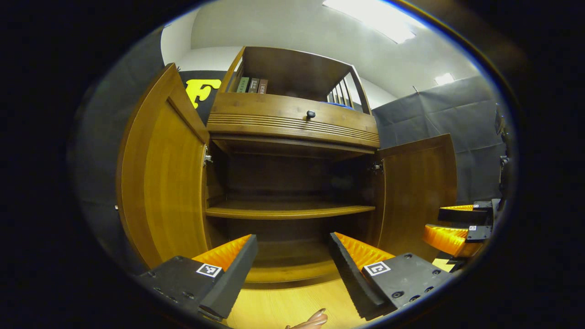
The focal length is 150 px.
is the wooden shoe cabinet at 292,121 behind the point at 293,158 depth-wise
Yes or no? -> no
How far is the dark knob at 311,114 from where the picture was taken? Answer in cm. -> 38.6 cm
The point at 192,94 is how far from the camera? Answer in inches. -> 28.0 in
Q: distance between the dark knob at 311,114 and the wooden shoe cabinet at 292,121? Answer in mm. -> 57 mm
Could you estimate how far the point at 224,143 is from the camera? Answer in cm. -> 46.1 cm
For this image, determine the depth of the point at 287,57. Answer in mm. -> 552 mm
